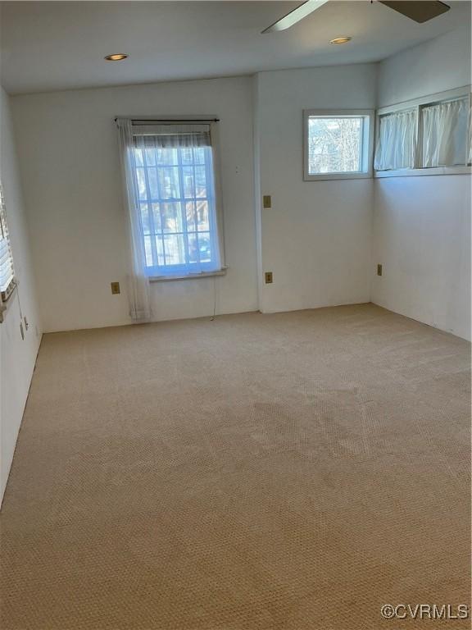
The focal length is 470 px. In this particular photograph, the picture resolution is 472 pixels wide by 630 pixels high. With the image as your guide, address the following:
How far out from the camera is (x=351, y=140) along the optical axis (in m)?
4.85

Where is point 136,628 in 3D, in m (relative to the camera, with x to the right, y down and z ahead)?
(-0.32, 1.00, 1.50)

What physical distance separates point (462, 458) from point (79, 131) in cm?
400

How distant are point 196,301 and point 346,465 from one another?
9.55 ft

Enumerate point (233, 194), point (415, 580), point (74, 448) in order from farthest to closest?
point (233, 194) → point (74, 448) → point (415, 580)

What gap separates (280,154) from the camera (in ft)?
15.2

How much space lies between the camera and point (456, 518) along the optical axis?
1.90 meters

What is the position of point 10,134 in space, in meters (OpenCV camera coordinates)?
(-1.88, -1.51, 3.94)

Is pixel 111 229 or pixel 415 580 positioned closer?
pixel 415 580

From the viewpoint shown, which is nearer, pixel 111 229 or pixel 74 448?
pixel 74 448

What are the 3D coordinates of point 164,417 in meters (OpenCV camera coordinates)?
(-0.43, 0.62, 2.85)

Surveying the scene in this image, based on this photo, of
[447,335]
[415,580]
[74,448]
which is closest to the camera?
[415,580]

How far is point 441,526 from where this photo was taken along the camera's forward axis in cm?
186

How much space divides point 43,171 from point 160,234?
1188 mm

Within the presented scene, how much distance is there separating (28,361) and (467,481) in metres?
2.91

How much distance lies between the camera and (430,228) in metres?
4.17

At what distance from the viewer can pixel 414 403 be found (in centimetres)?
287

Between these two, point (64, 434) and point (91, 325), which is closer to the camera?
point (64, 434)

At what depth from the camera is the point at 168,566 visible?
5.69 ft

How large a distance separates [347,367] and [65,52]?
2.77 meters

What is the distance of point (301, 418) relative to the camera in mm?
2758

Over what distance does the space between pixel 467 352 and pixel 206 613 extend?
9.49ft

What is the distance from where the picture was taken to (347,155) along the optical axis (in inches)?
192
